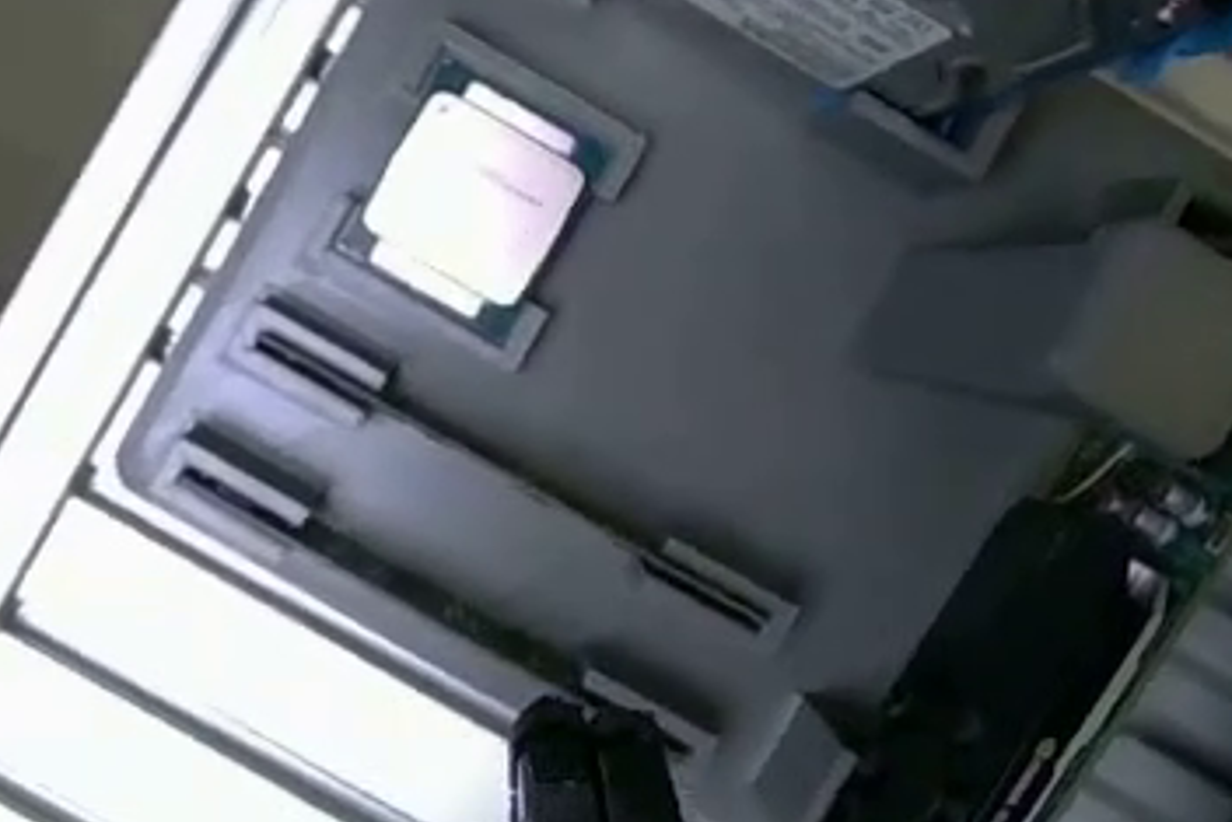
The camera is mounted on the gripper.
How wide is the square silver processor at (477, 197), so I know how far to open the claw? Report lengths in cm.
4.3 cm

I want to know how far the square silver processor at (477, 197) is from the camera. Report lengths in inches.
12.6 in

